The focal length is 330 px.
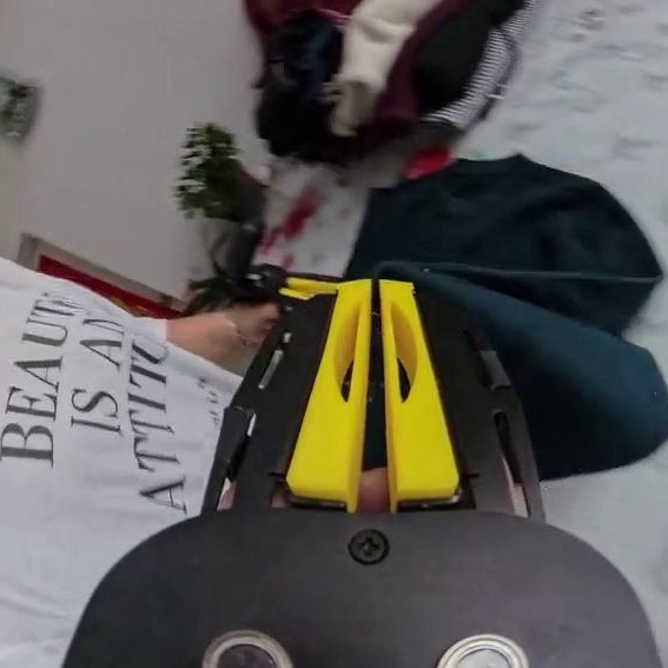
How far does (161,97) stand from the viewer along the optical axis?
1.140 meters

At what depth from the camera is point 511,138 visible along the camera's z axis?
392 mm

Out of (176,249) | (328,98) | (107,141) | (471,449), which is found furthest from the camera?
(176,249)

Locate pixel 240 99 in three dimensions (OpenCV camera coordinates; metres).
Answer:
(-0.453, -1.061, 1.252)

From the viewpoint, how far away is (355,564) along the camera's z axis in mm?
47

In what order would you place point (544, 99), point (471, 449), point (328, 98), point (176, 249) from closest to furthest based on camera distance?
point (471, 449) → point (544, 99) → point (328, 98) → point (176, 249)

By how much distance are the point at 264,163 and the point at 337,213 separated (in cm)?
94.4

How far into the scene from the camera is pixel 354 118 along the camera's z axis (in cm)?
56.0

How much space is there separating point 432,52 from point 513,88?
0.152m

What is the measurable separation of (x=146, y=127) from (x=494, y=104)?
148.8 centimetres

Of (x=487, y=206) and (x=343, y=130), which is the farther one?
(x=343, y=130)

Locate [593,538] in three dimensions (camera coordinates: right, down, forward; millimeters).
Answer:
(214, 185, 200)

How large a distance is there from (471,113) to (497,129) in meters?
0.053

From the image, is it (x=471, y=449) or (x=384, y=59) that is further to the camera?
(x=384, y=59)

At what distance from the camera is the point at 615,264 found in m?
0.242

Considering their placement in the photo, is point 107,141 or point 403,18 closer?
point 403,18

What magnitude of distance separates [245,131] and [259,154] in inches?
5.35

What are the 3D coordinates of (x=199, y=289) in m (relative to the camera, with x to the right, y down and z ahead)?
(-0.683, -0.213, 1.596)

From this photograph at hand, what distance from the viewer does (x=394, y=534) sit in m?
0.050

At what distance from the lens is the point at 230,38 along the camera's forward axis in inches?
41.66

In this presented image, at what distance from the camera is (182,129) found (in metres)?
1.259

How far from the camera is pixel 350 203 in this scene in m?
0.722

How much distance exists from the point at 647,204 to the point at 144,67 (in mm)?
1764
